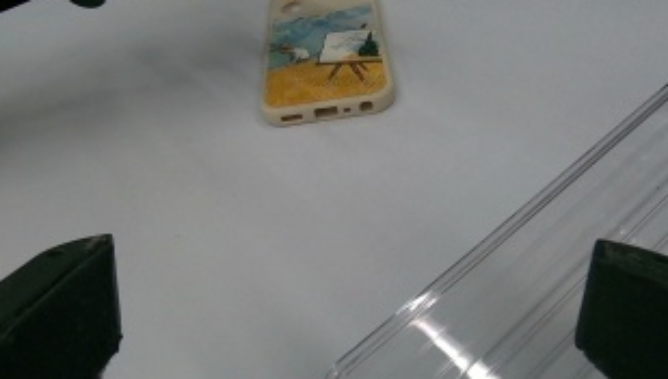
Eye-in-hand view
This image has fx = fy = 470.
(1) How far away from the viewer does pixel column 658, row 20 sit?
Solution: 29.5 cm.
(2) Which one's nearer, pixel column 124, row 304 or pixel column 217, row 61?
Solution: Pixel column 124, row 304.
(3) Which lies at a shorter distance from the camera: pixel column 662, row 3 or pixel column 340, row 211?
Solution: Pixel column 340, row 211.
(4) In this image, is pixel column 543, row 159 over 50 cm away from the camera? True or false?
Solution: False.
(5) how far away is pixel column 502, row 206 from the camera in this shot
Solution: 21.8 cm.
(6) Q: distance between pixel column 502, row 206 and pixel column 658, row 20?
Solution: 17.5 cm.
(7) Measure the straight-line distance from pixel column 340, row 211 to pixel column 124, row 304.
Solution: 11.1 cm.
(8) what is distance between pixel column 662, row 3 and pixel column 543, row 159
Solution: 15.7 cm.
